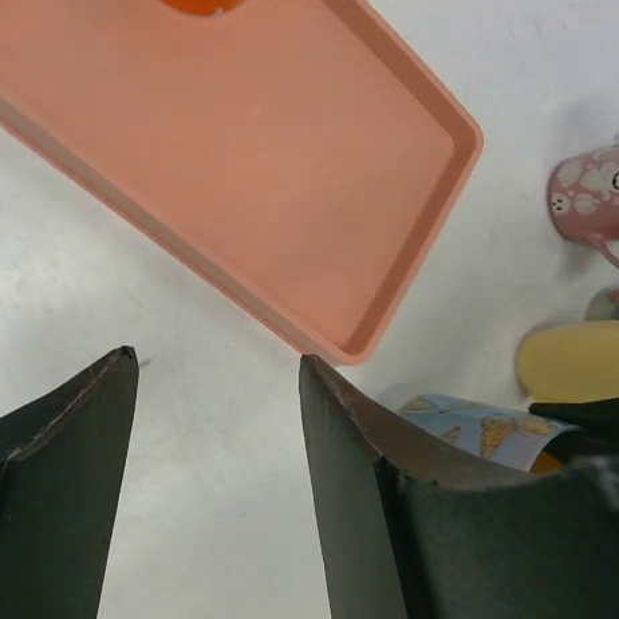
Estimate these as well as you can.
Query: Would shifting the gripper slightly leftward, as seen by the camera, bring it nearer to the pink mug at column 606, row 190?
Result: No.
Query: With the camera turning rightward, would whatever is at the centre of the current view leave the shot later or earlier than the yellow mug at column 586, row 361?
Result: Earlier.
